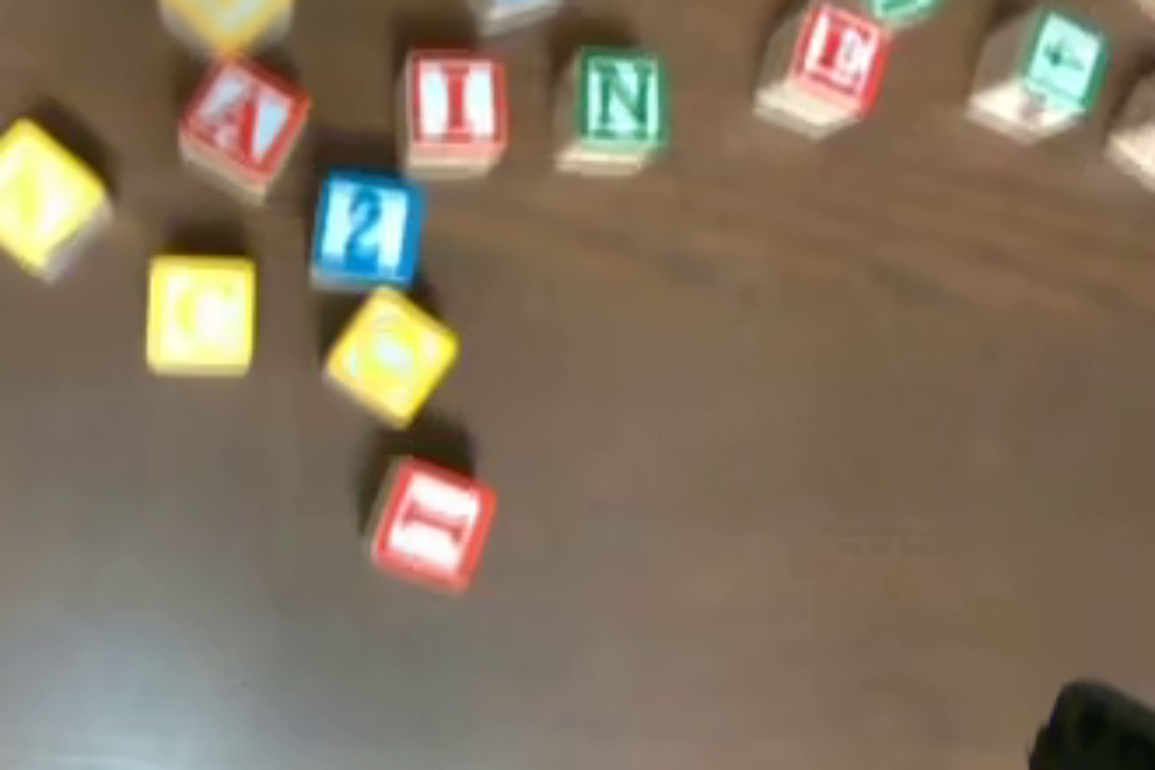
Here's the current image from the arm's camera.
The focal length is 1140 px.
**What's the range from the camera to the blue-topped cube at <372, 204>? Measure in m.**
~0.340m

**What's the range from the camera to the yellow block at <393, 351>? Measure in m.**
~0.339m

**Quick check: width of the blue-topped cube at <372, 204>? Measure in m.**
~0.030m

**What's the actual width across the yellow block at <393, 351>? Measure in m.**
~0.031m

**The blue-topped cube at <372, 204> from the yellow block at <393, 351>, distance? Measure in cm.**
~4.4cm

